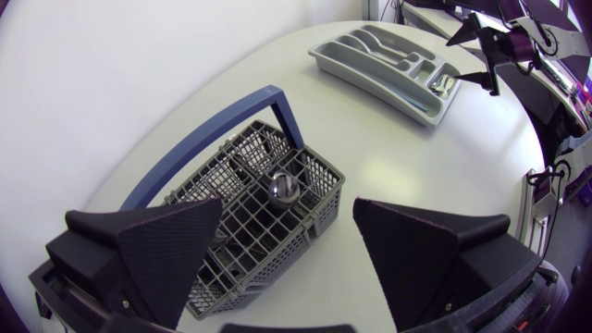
Find the depth of point (210, 15). Measure in mm. -> 504 millimeters
So how far away from us is point (413, 53) in this picture, in mm? -> 447 millimeters
In this picture, how far from the camera is point (337, 289), in mm? -> 237 millimeters
Could you estimate how far point (371, 197) is from the camera, in mm? -> 307 millimeters
Could you estimate how far point (256, 17) is from the camera, in mm? -> 622 millimeters
